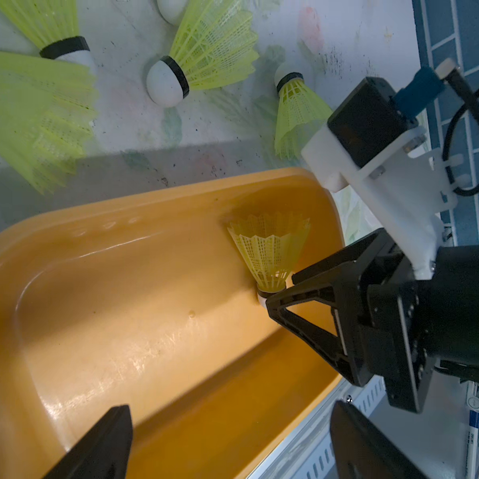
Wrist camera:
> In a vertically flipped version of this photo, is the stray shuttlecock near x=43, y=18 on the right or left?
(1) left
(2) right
1
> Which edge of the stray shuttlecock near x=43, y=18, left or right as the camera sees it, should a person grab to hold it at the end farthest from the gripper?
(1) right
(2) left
2
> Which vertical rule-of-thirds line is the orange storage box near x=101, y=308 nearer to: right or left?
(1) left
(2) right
1
